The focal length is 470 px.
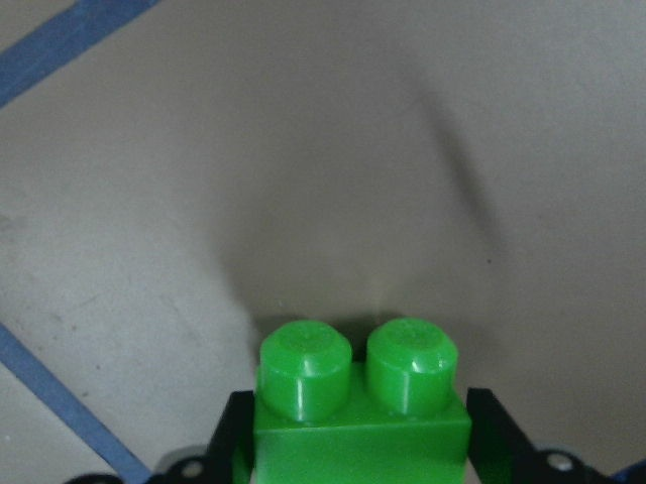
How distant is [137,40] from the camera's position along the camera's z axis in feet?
0.391

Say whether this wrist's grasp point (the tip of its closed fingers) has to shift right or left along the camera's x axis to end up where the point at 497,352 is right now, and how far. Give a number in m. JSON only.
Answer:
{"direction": "right", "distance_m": 0.049}

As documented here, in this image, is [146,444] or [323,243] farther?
[146,444]

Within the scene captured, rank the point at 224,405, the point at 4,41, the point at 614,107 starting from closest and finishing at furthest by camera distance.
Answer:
the point at 4,41 < the point at 614,107 < the point at 224,405

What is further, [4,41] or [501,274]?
[501,274]

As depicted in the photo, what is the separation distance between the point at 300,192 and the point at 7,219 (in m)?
0.084

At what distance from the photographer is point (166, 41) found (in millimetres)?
120

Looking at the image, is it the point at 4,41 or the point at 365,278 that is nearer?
the point at 4,41

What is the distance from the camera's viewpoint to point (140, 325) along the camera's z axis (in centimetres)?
14.9

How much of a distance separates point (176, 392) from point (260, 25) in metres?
0.119

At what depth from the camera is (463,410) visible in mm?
137

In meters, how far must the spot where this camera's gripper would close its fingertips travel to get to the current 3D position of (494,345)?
0.052

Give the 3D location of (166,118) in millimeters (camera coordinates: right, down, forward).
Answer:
(-43, -33, 127)

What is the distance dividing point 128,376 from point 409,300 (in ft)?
0.316

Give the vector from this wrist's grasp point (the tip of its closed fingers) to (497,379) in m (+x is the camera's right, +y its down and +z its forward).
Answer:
(0.051, -0.008, 0.011)

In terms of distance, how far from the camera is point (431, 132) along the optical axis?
0.135 m

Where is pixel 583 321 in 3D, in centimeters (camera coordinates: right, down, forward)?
(9.1, 2.8, 16.5)

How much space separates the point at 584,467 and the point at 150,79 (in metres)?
0.141

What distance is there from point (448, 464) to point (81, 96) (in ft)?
0.471

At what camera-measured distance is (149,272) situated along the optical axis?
143 mm

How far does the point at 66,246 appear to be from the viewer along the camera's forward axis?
0.137 m

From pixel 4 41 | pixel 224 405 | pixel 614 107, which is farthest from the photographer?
pixel 224 405

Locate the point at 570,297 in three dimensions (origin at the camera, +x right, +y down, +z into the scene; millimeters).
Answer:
(84, 19, 161)

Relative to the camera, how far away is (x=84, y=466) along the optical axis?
0.168 metres

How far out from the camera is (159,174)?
0.434 ft

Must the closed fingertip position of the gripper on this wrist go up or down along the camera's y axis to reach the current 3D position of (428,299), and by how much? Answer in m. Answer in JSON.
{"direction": "up", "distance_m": 0.038}

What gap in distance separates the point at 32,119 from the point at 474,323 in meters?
0.147
